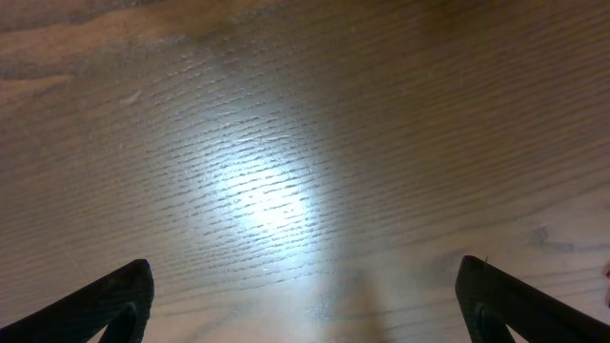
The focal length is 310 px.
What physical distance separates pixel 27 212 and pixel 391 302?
0.830 feet

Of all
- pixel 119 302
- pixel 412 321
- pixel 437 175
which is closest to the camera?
pixel 119 302

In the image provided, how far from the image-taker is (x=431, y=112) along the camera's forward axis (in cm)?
16.8

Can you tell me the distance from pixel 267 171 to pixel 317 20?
8.4 cm

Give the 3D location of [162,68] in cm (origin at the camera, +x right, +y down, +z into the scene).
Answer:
(-6.8, -5.0, 15.0)

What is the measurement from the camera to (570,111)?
0.17m

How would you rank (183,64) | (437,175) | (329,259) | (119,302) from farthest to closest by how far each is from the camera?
(329,259) > (437,175) > (183,64) > (119,302)

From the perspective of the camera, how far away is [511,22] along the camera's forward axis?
0.15 meters

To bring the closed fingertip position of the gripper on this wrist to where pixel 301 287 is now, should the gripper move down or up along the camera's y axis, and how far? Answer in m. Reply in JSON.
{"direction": "down", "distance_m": 0.051}

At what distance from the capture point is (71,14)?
0.449 ft

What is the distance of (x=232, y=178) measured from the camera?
0.18m

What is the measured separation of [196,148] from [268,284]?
0.370 feet

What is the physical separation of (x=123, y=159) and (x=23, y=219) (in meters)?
0.08

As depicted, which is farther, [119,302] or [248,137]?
[248,137]

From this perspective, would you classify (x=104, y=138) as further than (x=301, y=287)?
No

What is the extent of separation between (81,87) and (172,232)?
9.6 cm

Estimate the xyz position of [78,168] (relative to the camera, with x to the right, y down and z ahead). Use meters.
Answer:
(-0.126, -0.001, 0.172)

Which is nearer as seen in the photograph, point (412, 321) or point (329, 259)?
point (329, 259)

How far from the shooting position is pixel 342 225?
0.659 ft

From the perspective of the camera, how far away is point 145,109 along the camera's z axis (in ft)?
0.52

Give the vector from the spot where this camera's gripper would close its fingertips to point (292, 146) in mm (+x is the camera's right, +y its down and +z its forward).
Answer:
(-5, -48, 78)

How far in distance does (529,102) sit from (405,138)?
0.07 metres

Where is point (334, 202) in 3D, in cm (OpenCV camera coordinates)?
(2.0, 2.0, 19.2)

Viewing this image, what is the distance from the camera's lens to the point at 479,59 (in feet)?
0.51

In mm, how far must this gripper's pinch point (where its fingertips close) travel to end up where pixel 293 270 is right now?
127

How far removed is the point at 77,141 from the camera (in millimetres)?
165

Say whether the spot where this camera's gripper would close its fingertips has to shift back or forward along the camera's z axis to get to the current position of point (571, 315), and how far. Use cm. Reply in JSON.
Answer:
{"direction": "back", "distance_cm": 3.3}
